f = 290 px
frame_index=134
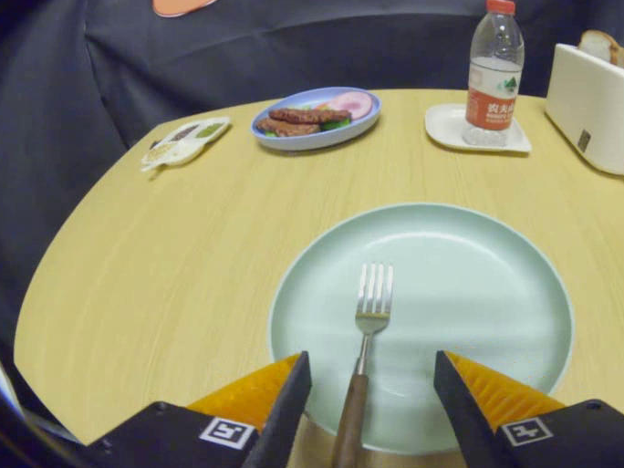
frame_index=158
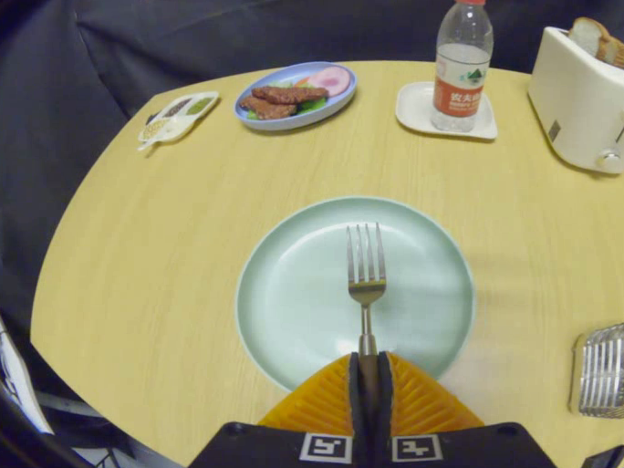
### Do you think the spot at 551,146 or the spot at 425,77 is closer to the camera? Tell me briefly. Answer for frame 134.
Looks like the spot at 551,146.

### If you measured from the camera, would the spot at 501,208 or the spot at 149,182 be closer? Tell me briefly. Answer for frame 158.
The nearer one is the spot at 501,208.

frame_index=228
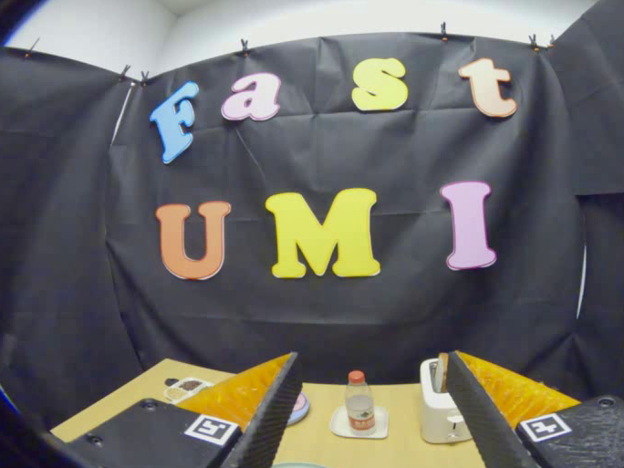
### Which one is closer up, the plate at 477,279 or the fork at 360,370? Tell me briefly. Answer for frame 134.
The fork, I think.

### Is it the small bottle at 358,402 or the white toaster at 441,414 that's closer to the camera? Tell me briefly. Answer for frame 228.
Looks like the white toaster.

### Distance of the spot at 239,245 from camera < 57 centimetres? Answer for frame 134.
Yes

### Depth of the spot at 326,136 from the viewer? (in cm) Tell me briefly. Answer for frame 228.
It's 92.6 centimetres away.

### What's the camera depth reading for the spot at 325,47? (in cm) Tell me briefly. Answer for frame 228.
94.6 centimetres from the camera.

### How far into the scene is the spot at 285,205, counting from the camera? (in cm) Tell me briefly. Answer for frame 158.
Estimated at 34.2 centimetres.

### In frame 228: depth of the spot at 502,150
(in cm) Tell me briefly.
I'd say 76.2 centimetres.

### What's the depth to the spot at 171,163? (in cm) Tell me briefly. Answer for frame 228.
Maybe 103.2 centimetres.

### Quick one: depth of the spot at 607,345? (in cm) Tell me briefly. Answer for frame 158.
About 13.4 centimetres from the camera.

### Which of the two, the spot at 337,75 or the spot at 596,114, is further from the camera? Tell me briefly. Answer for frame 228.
The spot at 337,75, I'd say.

